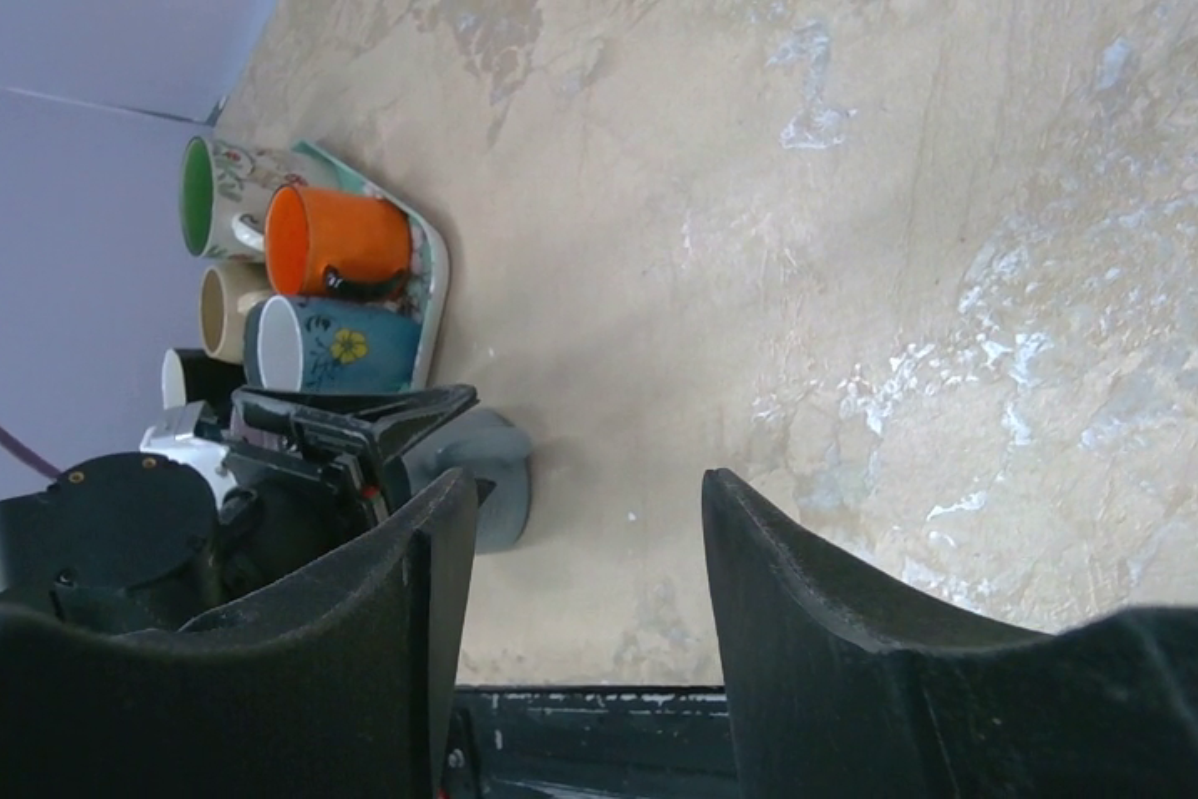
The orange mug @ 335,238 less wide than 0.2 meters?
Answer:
Yep.
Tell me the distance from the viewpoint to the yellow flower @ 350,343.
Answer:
Depth: 0.511 meters.
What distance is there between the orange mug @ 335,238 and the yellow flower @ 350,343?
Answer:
Best guess: 0.079 meters.
